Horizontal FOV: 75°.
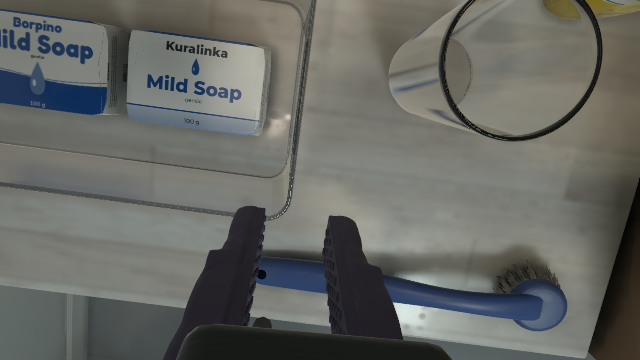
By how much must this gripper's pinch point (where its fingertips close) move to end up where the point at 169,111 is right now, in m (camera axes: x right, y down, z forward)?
(-0.092, -0.066, 0.114)

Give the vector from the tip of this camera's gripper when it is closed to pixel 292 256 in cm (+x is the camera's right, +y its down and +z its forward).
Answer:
(-1.3, 4.3, 17.4)

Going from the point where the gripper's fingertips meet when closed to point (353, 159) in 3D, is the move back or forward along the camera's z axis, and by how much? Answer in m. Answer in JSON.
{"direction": "forward", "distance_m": 0.158}

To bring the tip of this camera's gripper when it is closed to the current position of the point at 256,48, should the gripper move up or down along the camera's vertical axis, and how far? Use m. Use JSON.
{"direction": "up", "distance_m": 0.106}

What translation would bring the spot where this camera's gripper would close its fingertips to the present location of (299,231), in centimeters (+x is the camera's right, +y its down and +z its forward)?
(-0.7, 2.2, 17.0)

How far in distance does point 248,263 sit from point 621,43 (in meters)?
0.329

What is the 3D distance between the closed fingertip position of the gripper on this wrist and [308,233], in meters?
0.172

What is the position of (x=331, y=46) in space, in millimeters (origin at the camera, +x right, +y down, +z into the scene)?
(9, -99, 308)

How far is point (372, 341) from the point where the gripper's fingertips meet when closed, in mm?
120

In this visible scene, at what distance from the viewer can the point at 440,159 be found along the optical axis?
32.4cm

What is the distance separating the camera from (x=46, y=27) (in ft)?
0.888

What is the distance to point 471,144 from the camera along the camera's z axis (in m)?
0.322

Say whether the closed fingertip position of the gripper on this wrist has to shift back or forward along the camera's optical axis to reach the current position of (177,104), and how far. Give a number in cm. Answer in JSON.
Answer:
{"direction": "forward", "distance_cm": 11.3}

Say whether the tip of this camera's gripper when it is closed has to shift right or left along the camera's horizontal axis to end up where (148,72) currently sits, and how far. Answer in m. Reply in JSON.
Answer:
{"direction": "left", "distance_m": 0.104}

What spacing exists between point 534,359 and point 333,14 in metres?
1.415

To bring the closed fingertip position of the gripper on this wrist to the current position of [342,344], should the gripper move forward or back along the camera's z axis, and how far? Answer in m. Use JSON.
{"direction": "back", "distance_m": 0.120}

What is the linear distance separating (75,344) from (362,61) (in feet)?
4.439

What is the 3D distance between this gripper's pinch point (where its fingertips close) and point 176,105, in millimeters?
159

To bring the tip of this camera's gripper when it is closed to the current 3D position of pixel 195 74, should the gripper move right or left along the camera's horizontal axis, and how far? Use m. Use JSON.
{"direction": "left", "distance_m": 0.073}

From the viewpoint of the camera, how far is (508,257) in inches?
13.41
